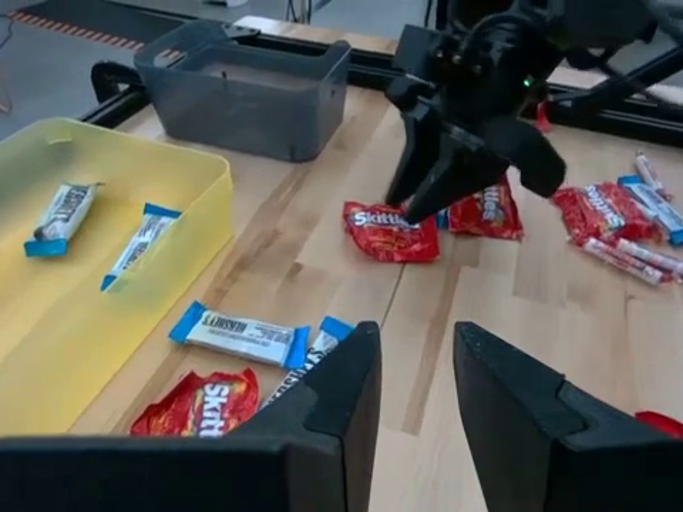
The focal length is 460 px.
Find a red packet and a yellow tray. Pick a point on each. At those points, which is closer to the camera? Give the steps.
Red packet: at (209, 404), depth ≈ 27.6 cm
Yellow tray: at (29, 339), depth ≈ 31.0 cm
Comparison: 27.6 < 31.0
Closer to the camera: red packet
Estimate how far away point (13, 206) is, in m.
0.386
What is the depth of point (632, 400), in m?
0.304
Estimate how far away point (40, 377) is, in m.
0.235
